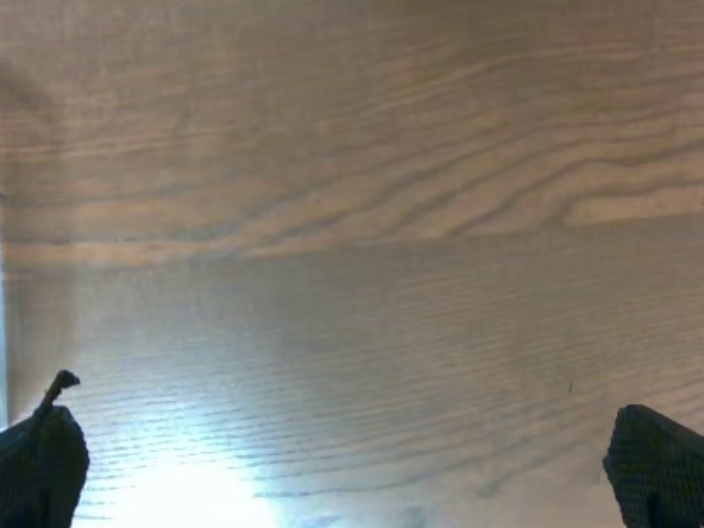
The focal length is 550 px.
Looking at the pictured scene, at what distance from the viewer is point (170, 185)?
369mm

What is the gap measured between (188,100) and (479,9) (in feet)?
0.692

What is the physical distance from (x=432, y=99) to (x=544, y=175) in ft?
0.307

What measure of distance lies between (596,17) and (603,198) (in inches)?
5.02

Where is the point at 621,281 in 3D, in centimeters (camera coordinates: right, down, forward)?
(18.7, 1.2, 38.4)

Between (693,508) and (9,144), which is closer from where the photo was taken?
(693,508)

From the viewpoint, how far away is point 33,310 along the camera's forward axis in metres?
0.365

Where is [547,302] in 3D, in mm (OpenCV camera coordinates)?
(134, 26, 381)

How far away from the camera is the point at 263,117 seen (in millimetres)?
371

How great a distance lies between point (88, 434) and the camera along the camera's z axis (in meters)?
0.368

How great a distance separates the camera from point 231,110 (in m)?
0.370

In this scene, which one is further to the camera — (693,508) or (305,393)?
(305,393)

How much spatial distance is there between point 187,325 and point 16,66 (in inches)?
8.33

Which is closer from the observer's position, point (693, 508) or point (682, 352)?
point (693, 508)

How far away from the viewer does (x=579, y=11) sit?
1.250 ft

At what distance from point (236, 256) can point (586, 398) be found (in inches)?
10.22

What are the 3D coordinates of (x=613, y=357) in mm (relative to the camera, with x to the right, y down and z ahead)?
(181, 65, 384)

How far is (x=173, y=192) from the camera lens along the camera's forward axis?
1.210 ft

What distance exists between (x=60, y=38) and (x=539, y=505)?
0.458 m

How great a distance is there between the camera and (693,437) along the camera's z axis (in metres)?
0.079

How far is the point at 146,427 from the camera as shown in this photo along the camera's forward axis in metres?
0.369
